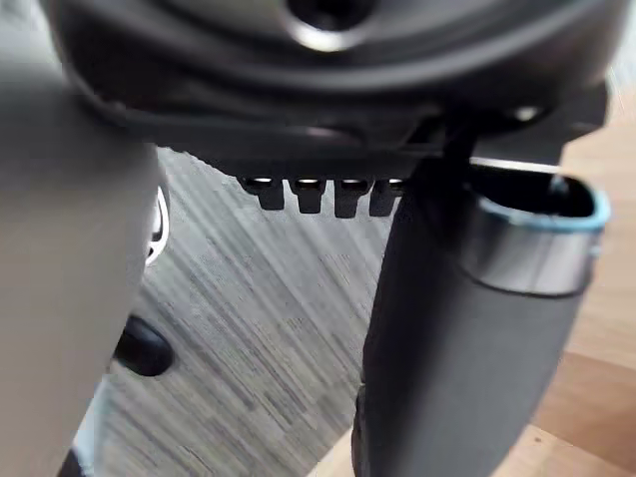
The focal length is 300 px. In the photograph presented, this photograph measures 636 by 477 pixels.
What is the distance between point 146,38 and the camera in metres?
0.042

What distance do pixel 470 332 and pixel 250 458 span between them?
28.28 inches

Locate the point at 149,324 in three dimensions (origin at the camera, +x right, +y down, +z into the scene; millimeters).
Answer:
(-290, 150, 519)

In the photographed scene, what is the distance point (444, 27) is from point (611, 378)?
0.704 meters

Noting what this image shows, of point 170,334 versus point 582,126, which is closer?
point 582,126

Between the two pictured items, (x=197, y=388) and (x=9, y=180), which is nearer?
(x=9, y=180)

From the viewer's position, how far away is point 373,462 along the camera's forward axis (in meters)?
0.066

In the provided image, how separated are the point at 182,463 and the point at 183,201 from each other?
0.486 metres

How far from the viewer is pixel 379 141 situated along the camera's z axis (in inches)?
2.04

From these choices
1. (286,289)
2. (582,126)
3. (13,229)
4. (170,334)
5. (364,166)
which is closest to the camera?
(582,126)

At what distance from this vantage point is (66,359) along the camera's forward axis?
122 millimetres

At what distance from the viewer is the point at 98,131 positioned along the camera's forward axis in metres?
0.128

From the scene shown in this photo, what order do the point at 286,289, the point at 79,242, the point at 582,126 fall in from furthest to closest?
the point at 286,289, the point at 79,242, the point at 582,126

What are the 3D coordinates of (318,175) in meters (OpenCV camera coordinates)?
(0.000, -0.018, 0.087)

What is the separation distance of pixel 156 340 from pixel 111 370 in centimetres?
9.0

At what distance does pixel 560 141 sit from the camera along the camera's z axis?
4.5 centimetres

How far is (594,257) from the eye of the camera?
4.2 cm

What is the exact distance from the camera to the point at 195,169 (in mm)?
541

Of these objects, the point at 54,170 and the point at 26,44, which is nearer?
the point at 54,170

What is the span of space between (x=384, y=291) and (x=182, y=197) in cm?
53.9

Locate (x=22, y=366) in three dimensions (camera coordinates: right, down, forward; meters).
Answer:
(-0.103, 0.045, 0.104)

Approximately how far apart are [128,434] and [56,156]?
0.592 metres

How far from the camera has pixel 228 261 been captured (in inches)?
22.30
